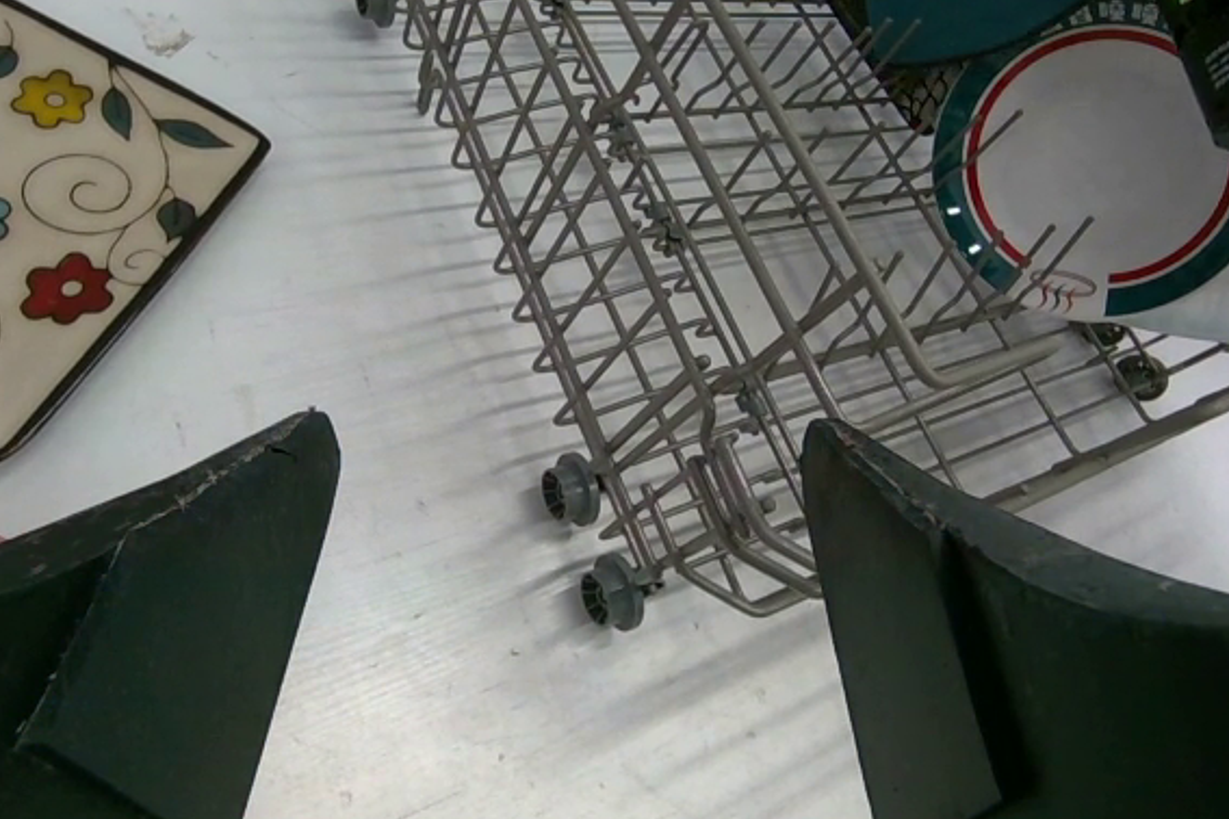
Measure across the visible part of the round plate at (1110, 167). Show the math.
Physical span: about 18.7 cm
Edge pixels: (1006, 54), (1179, 298)
Apparent span = sqrt((1179 - 1006)^2 + (298 - 54)^2) = 299 px
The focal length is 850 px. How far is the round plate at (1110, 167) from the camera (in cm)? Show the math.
Distance = focal length * physical span / apparent span = 850 * 18.7 / 299 = 53.2 cm
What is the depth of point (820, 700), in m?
0.428
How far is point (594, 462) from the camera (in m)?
0.368
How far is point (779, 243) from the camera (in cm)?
57.0
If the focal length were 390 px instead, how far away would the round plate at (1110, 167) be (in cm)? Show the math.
Distance = focal length * physical span / apparent span = 390 * 18.7 / 299 = 24.4 cm
